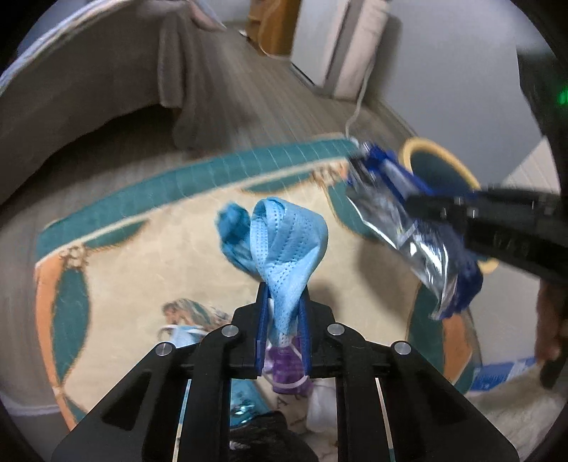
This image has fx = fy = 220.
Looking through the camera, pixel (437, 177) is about 36.8 cm away.
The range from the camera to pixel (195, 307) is 18.0 cm.
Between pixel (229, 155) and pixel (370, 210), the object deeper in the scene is pixel (229, 155).
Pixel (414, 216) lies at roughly 13.5 cm from the camera.
